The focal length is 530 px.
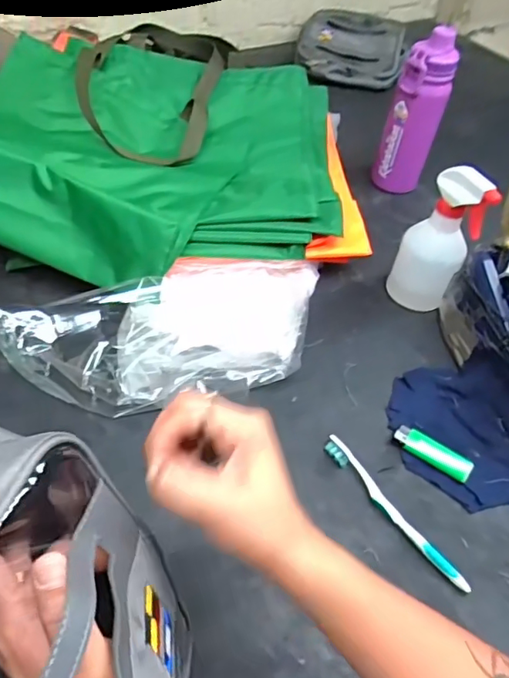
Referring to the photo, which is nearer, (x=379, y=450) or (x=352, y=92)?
(x=379, y=450)

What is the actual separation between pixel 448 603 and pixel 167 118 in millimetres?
738

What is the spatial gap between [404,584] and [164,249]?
41.4 centimetres

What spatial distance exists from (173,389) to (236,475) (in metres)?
0.281

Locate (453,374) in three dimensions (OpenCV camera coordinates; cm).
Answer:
(23.1, 4.2, 61.5)

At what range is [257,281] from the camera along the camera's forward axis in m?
0.681

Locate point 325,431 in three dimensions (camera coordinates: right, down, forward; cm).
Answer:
(7.4, 9.7, 55.8)

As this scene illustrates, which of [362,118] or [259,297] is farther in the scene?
[362,118]

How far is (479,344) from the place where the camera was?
23.63 inches

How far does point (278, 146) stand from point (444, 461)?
0.530 meters

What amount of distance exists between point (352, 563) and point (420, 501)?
244 millimetres

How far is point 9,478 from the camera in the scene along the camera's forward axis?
219 mm

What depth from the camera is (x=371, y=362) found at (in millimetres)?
639

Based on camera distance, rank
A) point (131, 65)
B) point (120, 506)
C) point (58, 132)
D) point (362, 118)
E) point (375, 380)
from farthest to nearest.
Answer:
point (362, 118), point (131, 65), point (58, 132), point (375, 380), point (120, 506)

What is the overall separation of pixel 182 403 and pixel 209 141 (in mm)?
596

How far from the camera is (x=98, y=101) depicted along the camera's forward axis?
77.5cm

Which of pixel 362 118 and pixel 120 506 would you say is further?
pixel 362 118

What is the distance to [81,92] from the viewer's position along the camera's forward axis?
72.8 centimetres

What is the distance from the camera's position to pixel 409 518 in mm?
508

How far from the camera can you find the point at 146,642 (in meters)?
0.264

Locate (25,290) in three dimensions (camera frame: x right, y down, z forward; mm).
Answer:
(-279, -59, 648)

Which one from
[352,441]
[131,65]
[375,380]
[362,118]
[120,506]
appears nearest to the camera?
[120,506]

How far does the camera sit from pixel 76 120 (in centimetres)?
75.5
